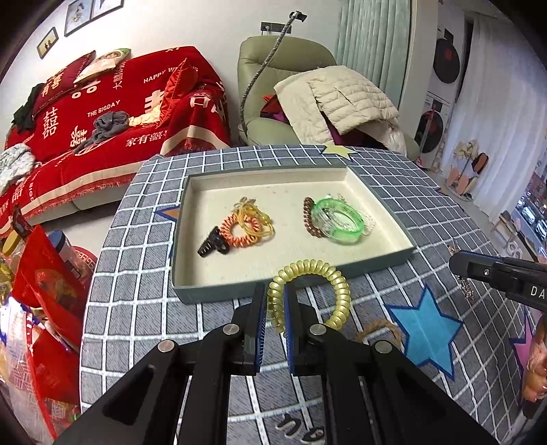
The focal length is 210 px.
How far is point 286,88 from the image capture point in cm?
76.4

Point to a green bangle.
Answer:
(340, 221)

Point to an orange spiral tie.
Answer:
(239, 232)

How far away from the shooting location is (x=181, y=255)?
219 millimetres

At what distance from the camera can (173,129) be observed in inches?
29.97

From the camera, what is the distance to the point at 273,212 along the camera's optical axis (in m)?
0.306

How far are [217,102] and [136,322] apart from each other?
42.34 inches

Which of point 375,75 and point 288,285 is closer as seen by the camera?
point 288,285

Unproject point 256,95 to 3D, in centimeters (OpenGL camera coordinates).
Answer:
(-11.2, 78.1, -100.3)

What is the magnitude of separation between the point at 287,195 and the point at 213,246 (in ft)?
0.504

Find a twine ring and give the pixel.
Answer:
(381, 330)

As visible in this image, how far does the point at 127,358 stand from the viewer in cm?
14.5

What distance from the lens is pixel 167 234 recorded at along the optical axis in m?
0.267

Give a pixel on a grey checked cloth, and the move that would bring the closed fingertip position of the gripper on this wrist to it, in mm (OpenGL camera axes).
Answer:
(144,308), offset (-144, -46, -57)

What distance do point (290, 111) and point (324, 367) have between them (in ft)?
2.853

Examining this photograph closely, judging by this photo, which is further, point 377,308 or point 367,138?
point 367,138

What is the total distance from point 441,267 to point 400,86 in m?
1.367

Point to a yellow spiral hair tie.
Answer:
(337, 293)

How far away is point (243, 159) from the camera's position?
43.0 centimetres

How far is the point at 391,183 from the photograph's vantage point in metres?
0.414

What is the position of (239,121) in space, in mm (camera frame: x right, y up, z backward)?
(-296, 904, -1503)

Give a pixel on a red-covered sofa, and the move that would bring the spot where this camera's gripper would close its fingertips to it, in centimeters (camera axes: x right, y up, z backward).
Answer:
(113, 113), offset (-104.1, 80.8, -74.8)
